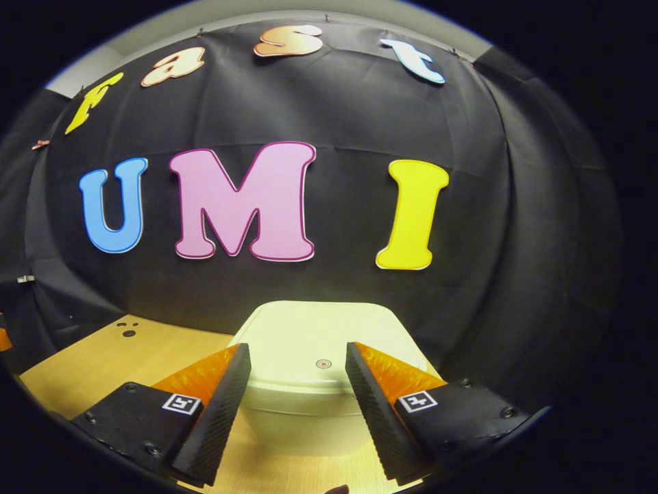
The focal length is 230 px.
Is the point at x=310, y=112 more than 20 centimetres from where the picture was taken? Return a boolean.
True
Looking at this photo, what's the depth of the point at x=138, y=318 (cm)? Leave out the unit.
55.6
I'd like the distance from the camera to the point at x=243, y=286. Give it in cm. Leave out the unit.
50.5
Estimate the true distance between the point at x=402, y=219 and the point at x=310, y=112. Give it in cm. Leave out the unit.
33.6
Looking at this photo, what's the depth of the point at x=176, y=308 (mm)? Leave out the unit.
532
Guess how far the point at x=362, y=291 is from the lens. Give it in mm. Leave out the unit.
537
